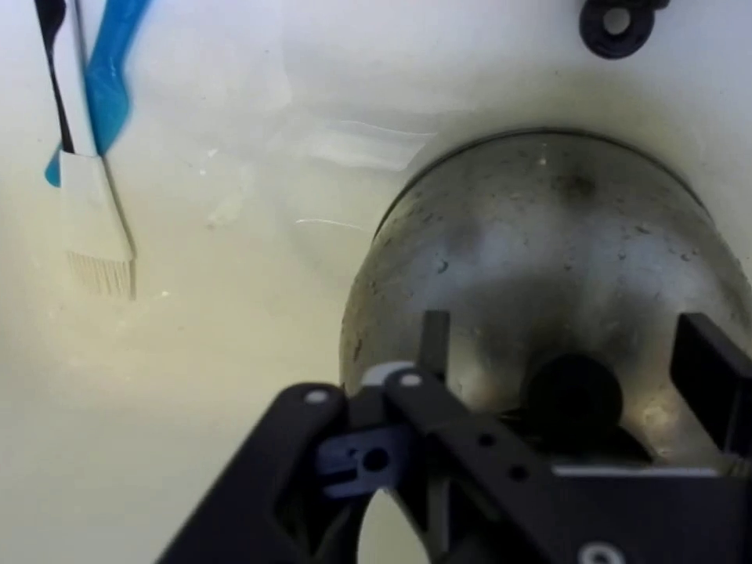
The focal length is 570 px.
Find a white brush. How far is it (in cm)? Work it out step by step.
Location: (100, 253)
Edge pixels: (53, 46), (109, 295)
Apparent size = √((109 − 53)² + (295 − 46)²) = 255 px
Real size ≈ 13.8 cm
Depth = focal length × real size ÷ apparent size = 570 × 13.8 ÷ 255 = 30.8 cm
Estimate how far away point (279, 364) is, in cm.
35.7
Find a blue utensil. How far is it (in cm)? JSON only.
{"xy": [107, 95], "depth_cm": 27.9}
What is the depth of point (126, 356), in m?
0.36
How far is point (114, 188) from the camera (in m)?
0.31
